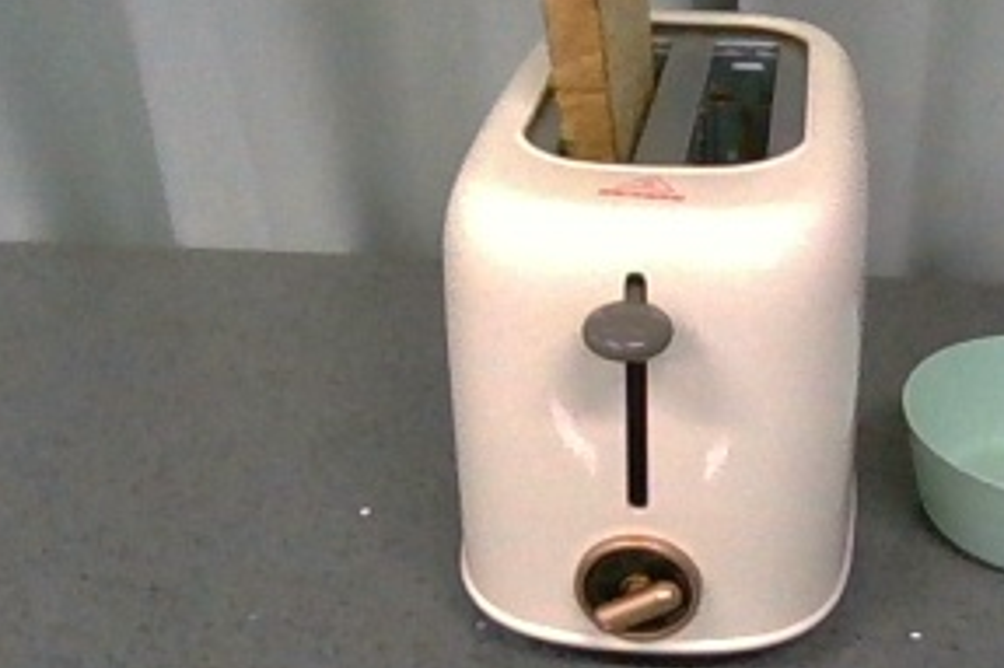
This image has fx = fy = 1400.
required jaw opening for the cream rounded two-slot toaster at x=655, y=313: 12.0 cm
